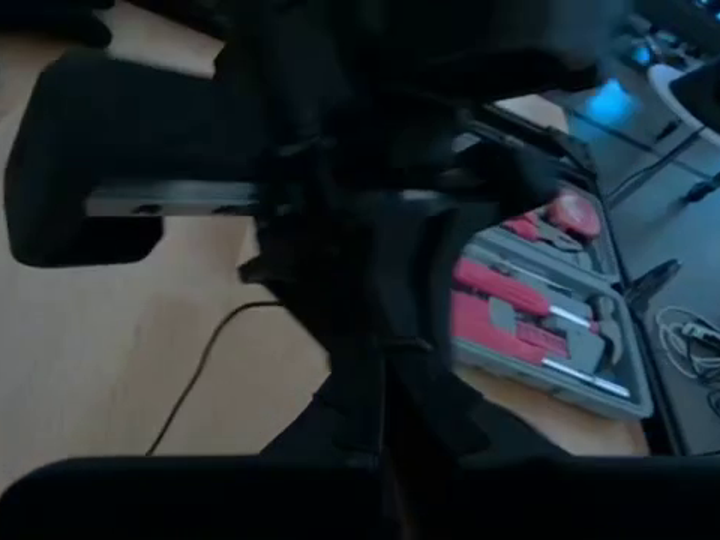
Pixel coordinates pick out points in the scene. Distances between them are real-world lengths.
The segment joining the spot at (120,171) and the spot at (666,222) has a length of 281.6 cm.
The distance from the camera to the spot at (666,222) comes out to 244.0 cm.
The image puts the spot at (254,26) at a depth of 14.6 cm.
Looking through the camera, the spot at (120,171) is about 8.7 cm away.
